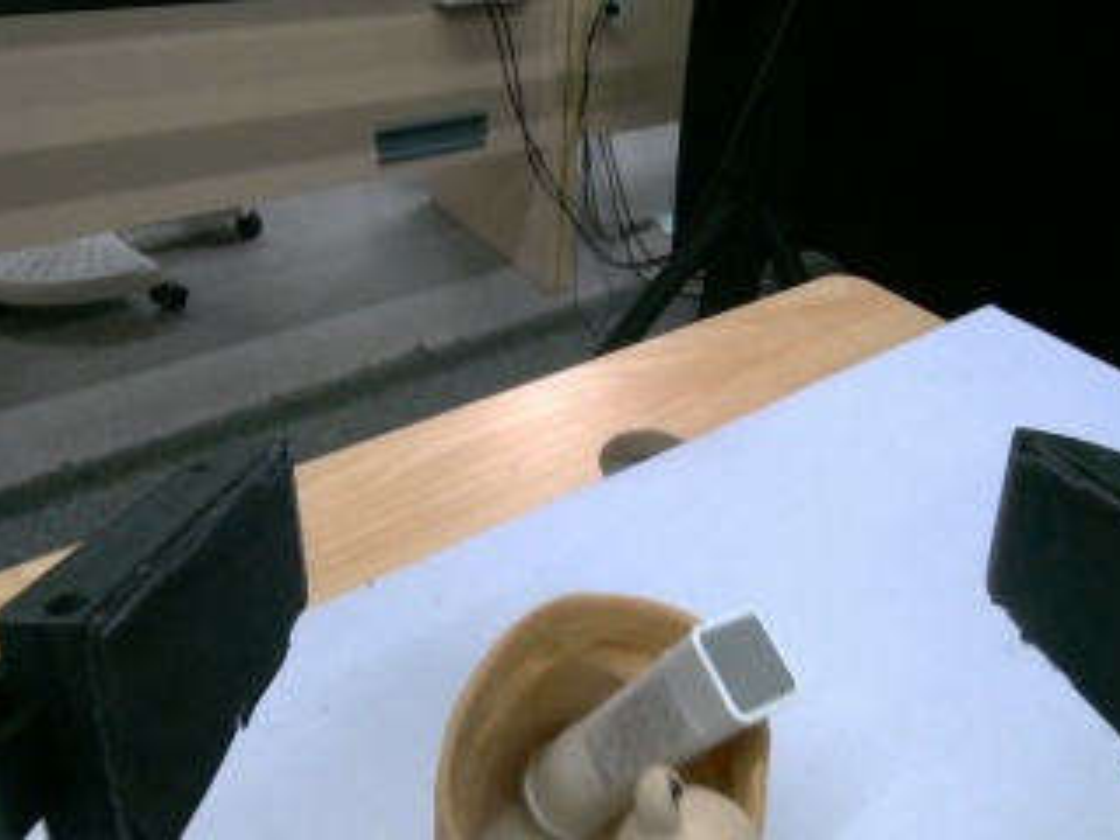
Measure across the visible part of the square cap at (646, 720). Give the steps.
True size ≈ 1.9 cm
Opposite edges: (624, 687), (676, 766)
Size in pixels = √((676 - 624)² + (766 - 687)²) = 95 px
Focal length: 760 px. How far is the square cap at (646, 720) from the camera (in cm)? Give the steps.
Depth = focal length · true size / size in pixels = 760 · 1.9 / 95 = 15.2 cm
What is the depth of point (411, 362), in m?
1.482
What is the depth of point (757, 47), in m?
1.190
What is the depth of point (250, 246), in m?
1.820
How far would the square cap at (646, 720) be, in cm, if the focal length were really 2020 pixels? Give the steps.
Depth = focal length · true size / size in pixels = 2020 · 1.9 / 95 = 40.4 cm
